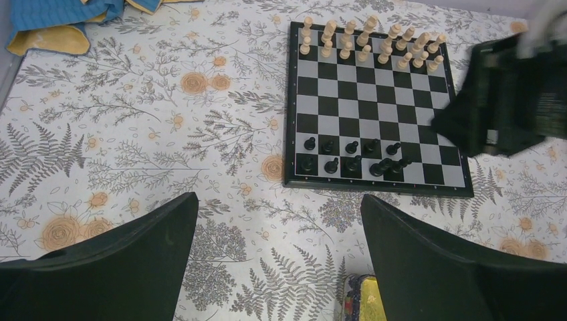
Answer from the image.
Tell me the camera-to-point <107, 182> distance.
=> 37.4 centimeters.
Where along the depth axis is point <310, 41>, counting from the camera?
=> 44.0 centimeters.
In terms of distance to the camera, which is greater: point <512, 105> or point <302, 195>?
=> Point <302, 195>.
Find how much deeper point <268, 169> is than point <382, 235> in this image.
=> 29.0 centimeters.
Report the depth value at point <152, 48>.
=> 44.8 centimeters.
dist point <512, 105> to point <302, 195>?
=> 25.3 centimeters.
